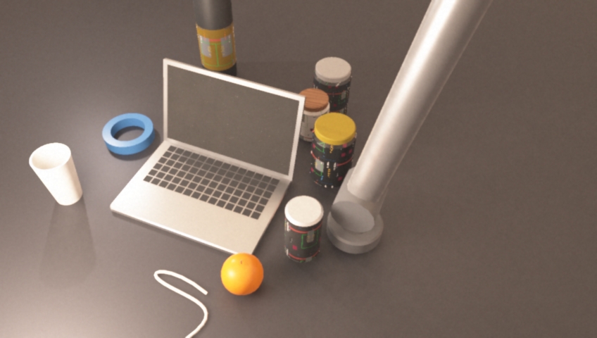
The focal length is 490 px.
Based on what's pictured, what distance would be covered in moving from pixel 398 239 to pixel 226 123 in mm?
421

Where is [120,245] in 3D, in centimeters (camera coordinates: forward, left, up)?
(92.4, 33.6, -14.4)

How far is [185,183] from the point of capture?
1.013 meters

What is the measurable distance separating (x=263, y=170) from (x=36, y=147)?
0.513 meters

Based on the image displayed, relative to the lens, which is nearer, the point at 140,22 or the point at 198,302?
the point at 198,302

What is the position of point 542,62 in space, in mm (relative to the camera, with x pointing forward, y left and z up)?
(1359, -677, 296)

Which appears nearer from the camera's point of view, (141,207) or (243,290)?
(243,290)

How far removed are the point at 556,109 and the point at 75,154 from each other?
45.34 inches

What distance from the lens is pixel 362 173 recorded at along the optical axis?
2.610ft

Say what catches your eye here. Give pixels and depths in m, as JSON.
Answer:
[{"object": "laptop", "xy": [217, 159], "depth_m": 1.063}, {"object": "jar", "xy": [332, 149], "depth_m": 0.941}, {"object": "can", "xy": [303, 228], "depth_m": 0.825}]

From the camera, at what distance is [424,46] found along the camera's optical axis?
595 millimetres

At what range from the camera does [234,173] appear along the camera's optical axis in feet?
3.397

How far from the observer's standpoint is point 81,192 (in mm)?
997

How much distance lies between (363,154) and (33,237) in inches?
25.37

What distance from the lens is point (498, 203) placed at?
101.6cm

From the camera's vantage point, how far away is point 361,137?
44.79 inches

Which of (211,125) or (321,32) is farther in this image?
(321,32)

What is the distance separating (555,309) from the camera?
0.859 m
